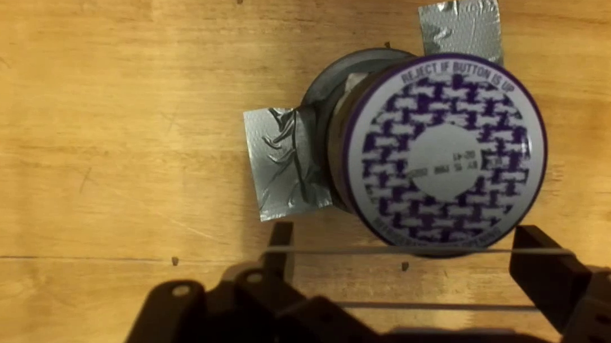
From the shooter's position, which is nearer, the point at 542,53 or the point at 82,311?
the point at 542,53

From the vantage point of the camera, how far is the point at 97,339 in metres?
0.29

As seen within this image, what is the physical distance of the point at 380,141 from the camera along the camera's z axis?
13.6 centimetres

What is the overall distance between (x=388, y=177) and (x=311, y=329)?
6.6 centimetres

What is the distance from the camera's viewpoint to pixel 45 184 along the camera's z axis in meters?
0.28

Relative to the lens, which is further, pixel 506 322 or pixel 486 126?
pixel 506 322

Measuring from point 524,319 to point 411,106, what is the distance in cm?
22.4

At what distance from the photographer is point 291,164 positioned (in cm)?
26.4

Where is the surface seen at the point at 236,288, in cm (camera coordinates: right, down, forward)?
(-1.8, 3.2, 11.2)

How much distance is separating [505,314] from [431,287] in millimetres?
57

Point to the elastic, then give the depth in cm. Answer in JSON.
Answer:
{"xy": [341, 251], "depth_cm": 26.9}

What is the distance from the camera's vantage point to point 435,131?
13.3cm

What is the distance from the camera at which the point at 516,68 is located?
251mm

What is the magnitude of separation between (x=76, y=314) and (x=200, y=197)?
12.2cm

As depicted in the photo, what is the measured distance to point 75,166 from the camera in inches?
10.71

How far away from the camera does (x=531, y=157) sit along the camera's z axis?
0.426 feet

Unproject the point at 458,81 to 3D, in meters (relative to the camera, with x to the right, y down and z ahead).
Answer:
(0.048, -0.029, 0.129)

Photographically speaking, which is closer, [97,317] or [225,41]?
[225,41]
